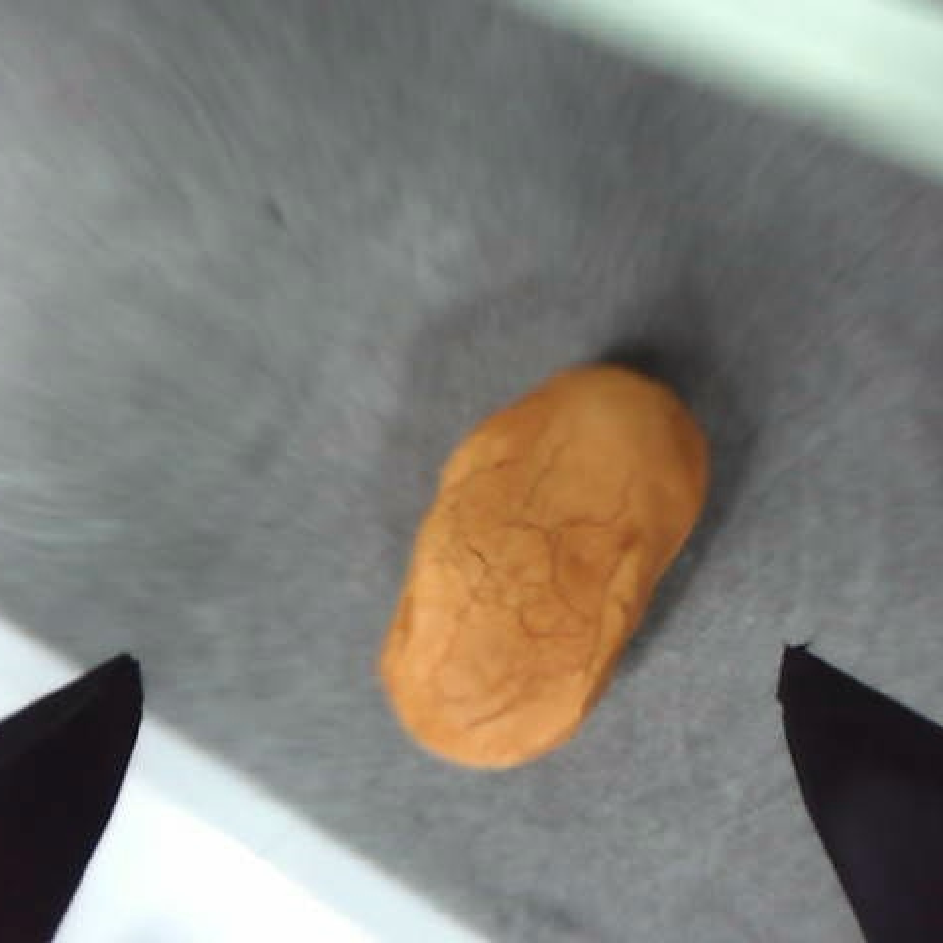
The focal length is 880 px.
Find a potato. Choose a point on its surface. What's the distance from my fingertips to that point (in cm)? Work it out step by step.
Where the fingertips would meet: pixel (466, 681), depth ≈ 12.3 cm
Potato: pixel (564, 511), depth ≈ 17.1 cm
Forward = object depth − fingertip depth = 17.1 − 12.3 = 4.8 cm
Right of the fingertips ≈ 1.9 cm
Down from the fingertips ≈ -2.1 cm
Straight-line distance = √(forward² + right² + down²) = √(4.8² + 1.9² + (-2.1)²) = 5.6 cm
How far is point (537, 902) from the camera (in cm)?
22.6
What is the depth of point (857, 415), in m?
0.195
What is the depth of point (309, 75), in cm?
22.2
